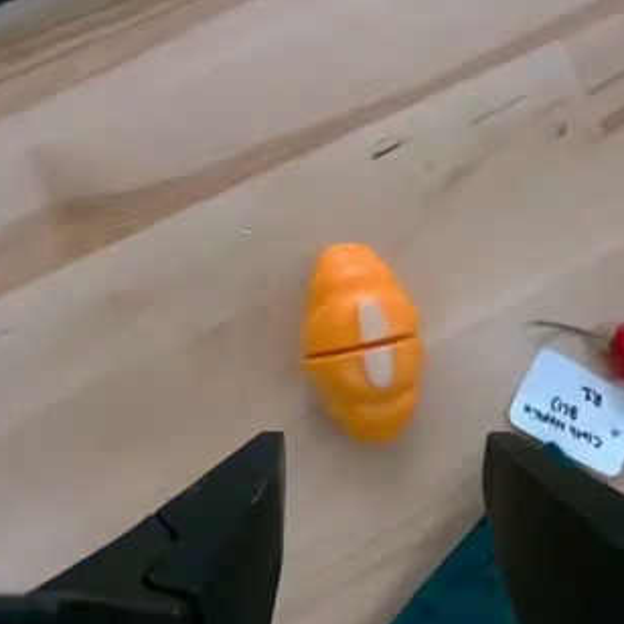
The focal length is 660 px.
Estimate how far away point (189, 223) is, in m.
0.246
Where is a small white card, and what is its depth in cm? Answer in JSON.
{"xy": [572, 410], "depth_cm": 26.4}
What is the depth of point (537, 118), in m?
0.265
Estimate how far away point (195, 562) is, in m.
0.063
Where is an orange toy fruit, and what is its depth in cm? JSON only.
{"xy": [361, 315], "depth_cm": 22.3}
